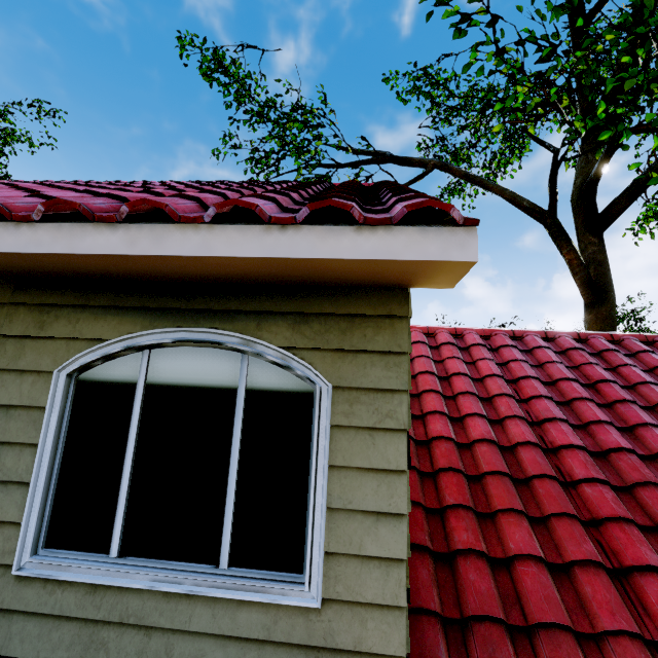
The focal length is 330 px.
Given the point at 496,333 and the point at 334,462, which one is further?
the point at 496,333

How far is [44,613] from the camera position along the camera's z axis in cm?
208

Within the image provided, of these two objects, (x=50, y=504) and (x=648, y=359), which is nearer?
(x=50, y=504)

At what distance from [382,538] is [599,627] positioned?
2.13 metres

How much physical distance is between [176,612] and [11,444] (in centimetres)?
161

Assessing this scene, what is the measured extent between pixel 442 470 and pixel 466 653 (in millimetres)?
1516

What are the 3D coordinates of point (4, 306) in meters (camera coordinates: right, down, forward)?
(-2.49, -0.17, 2.52)

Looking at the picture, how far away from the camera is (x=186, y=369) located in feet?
7.76

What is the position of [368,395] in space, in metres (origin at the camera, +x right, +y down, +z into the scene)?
(0.26, 0.44, 2.19)

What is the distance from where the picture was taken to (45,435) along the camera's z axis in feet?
7.50

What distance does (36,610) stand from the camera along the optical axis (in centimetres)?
207

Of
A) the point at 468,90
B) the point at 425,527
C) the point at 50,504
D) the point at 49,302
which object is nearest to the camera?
the point at 50,504

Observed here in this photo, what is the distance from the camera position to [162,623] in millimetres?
2004

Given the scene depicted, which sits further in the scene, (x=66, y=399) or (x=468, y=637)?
(x=468, y=637)

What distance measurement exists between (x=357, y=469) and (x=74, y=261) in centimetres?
228

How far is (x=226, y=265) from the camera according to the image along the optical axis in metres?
2.08

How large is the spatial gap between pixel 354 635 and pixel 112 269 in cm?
276

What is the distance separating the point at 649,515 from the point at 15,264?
19.5 ft

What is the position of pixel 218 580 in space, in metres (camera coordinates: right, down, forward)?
(-0.68, 1.54, 2.02)

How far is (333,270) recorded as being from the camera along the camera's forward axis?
2066mm

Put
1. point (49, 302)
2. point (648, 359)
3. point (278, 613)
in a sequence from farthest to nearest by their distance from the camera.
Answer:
point (648, 359) > point (49, 302) > point (278, 613)

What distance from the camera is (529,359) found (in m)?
5.50

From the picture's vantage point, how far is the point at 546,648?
246 centimetres
